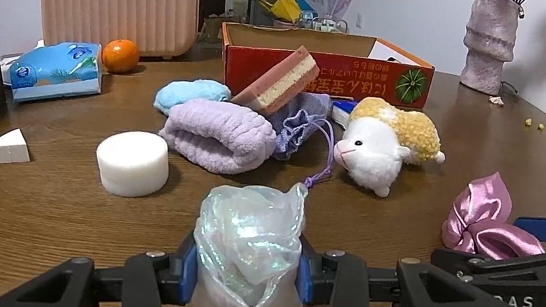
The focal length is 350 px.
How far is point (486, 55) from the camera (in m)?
0.640
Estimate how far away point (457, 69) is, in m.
1.060
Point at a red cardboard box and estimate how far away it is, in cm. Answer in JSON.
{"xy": [358, 67], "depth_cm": 46.6}
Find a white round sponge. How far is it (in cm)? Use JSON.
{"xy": [134, 159], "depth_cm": 25.7}
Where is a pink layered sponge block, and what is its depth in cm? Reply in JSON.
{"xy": [288, 77], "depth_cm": 31.4}
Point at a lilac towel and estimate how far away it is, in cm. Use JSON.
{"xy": [224, 138], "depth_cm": 27.8}
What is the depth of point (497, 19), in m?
0.586
